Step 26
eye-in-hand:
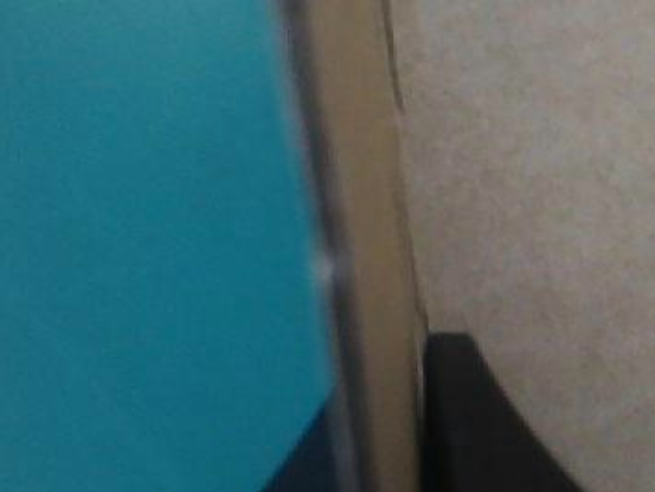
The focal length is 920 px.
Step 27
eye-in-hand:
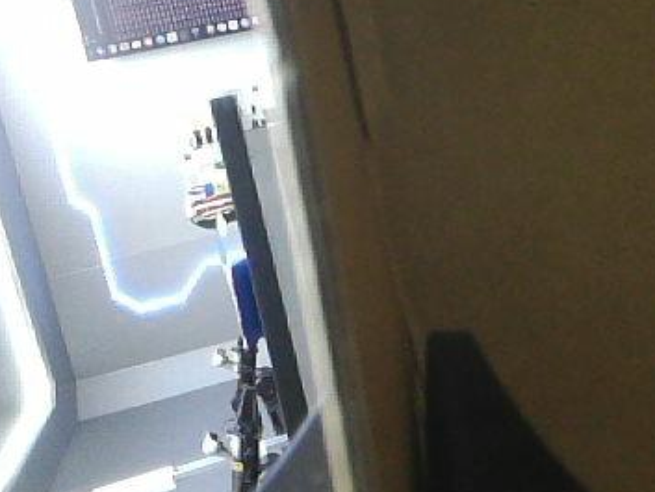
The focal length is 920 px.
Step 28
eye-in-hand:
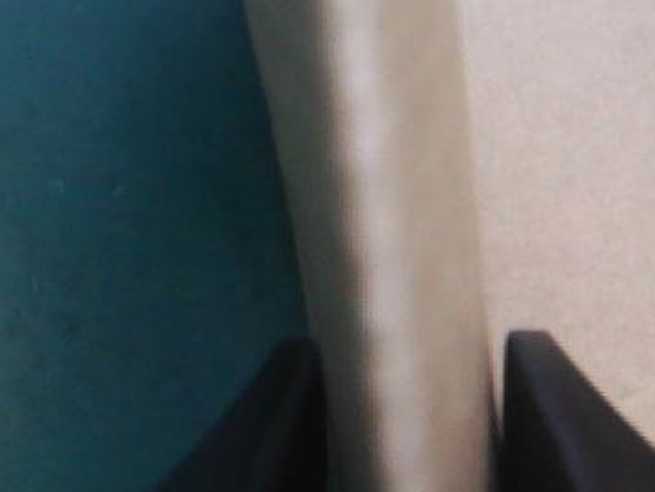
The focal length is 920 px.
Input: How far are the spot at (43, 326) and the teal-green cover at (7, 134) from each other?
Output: 1.4 inches
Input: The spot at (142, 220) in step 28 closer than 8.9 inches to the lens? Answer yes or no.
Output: Yes
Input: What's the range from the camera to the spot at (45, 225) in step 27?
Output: 141.2 inches
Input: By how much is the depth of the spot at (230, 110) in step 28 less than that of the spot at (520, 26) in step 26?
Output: 2.2 inches
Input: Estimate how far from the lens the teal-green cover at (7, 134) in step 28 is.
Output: 6.5 inches
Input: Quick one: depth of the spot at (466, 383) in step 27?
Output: 4.0 inches
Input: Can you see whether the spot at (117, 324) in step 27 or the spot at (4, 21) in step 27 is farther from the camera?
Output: The spot at (117, 324) in step 27
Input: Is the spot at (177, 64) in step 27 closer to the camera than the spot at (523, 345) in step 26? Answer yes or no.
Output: No
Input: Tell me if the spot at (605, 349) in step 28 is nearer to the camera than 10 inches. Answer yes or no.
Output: Yes
